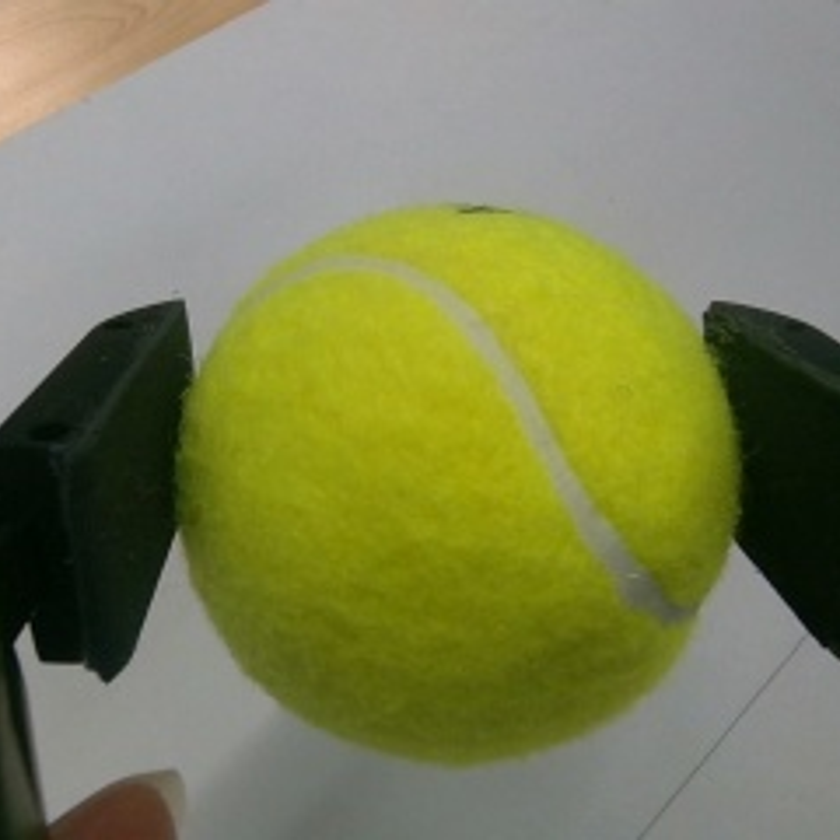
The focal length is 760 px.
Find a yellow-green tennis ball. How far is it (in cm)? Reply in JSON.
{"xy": [460, 463], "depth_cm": 7.7}
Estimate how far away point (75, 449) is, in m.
0.075
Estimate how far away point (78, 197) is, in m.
0.260
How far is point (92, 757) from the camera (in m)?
0.184
